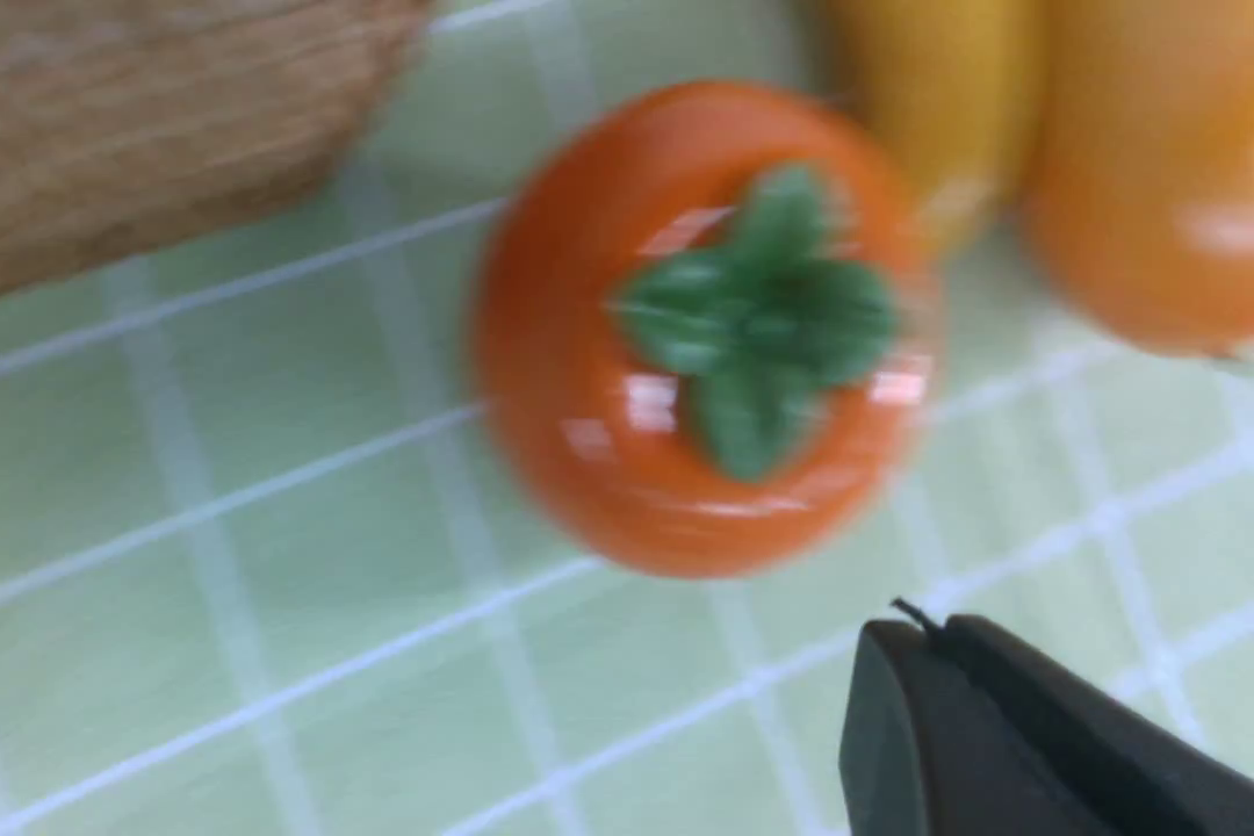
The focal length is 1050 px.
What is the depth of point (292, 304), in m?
0.220
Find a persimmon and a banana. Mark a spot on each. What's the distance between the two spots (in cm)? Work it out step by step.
Persimmon: pixel (710, 300), depth ≈ 15.3 cm
Banana: pixel (942, 56), depth ≈ 20.9 cm
Difference in the image plane ≈ 7.9 cm
Depth difference = 20.9 − 15.3 = 5.6 cm
Straight-line distance = √(difference in the image plane² + depth difference²) = √(7.9² + 5.6²) = 9.7 cm
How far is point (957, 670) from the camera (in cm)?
10.2
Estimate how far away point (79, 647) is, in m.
0.202
